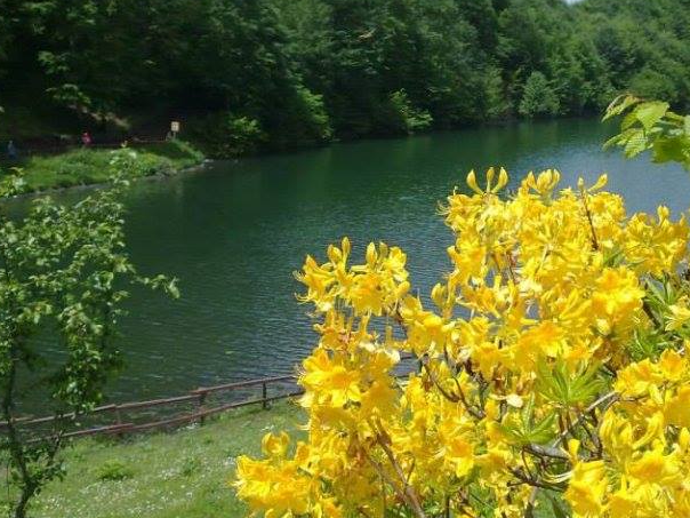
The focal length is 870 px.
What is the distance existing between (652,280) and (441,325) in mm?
857

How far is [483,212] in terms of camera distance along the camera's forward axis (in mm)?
2095

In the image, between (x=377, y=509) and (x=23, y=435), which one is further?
(x=23, y=435)

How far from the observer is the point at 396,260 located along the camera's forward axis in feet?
5.84

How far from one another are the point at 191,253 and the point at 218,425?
41.1 feet

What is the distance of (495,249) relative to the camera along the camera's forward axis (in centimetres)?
205

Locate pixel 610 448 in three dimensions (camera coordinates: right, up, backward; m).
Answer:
(0.40, -0.29, -1.28)

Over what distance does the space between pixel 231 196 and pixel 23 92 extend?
55.6ft

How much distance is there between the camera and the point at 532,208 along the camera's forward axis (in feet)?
7.00

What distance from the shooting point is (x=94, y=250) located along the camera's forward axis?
7.24 metres

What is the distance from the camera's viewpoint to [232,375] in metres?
17.5

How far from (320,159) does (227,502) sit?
39.6m

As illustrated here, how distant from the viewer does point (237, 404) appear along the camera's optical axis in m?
15.8

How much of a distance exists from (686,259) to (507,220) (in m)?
0.62

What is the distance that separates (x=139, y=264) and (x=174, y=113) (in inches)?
1127

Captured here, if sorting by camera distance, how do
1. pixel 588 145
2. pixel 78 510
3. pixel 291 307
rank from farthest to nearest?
pixel 588 145 > pixel 291 307 > pixel 78 510

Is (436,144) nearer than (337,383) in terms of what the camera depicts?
No

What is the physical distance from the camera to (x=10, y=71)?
157 feet

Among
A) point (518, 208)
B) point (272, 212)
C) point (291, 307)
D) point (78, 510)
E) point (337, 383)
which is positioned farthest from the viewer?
point (272, 212)

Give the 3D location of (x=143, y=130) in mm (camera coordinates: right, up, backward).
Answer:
(-11159, 7103, -49116)

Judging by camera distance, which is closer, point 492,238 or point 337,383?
point 337,383

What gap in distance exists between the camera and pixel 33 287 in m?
7.20

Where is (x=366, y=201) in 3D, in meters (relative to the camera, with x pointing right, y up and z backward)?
(0.87, 2.31, -35.18)
